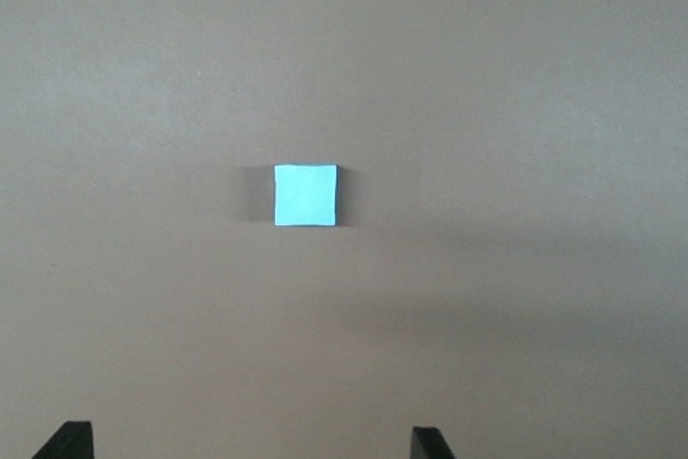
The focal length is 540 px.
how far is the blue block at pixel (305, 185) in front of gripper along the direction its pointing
Approximately 37.7 centimetres
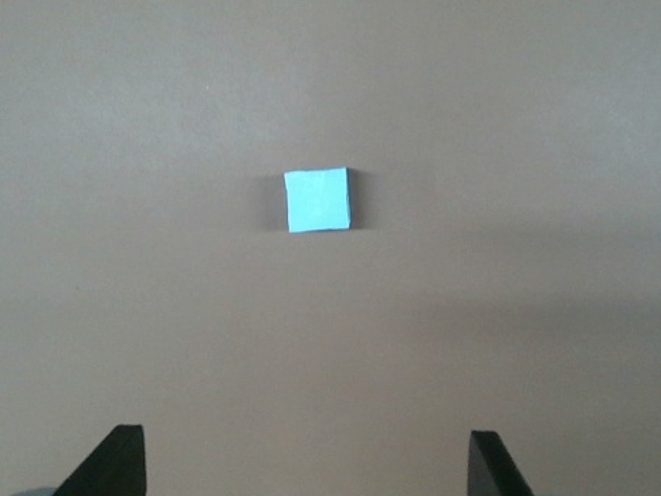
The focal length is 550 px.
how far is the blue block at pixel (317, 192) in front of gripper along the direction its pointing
Approximately 38.9 centimetres
